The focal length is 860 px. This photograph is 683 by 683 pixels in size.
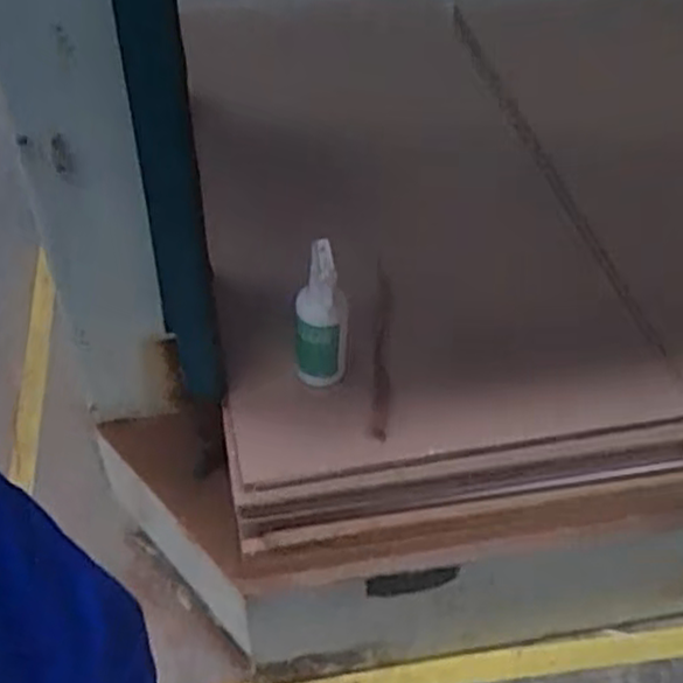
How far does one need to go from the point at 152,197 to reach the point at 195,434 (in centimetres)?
40.1

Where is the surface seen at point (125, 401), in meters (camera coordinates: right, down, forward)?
(-0.324, 0.089, 1.291)

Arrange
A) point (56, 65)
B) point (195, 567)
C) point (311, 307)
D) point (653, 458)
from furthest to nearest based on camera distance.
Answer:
1. point (195, 567)
2. point (653, 458)
3. point (311, 307)
4. point (56, 65)

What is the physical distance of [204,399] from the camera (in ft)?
4.132

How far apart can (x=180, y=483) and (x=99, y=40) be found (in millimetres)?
668

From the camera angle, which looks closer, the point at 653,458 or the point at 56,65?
the point at 56,65

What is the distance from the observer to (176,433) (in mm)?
1300

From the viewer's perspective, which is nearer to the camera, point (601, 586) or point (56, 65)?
point (56, 65)

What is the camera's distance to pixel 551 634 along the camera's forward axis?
1.481m

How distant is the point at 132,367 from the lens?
1.245 m

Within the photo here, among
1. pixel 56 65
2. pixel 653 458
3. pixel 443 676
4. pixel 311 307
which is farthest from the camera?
pixel 443 676

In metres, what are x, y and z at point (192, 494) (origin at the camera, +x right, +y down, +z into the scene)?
(-0.223, 0.228, 1.292)

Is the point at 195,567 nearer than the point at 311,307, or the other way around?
the point at 311,307

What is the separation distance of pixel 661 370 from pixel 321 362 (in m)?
0.476

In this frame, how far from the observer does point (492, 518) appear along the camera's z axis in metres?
1.178

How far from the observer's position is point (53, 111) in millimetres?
932

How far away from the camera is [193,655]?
1.450m

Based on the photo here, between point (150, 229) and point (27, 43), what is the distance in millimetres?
270

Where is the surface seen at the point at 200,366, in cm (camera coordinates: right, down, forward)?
(-20.0, 3.5, 121.7)

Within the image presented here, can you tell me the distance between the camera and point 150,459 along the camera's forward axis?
4.315ft

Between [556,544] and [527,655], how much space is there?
1.020 ft

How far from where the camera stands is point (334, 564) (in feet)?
3.860

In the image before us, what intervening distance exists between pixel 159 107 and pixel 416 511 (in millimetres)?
603
